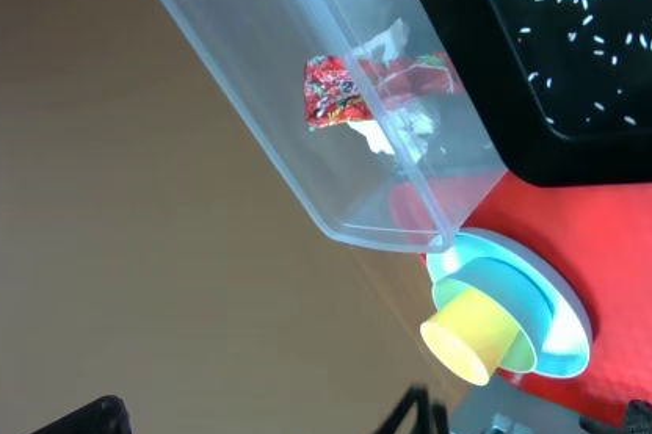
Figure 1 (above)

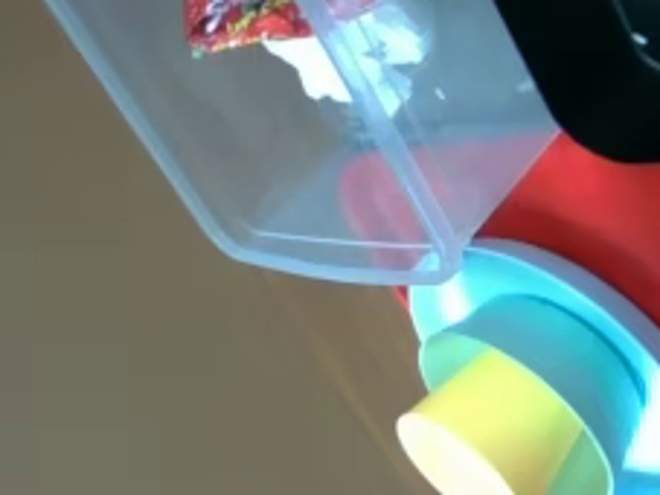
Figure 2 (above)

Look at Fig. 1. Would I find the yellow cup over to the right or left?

right

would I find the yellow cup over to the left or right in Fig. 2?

right

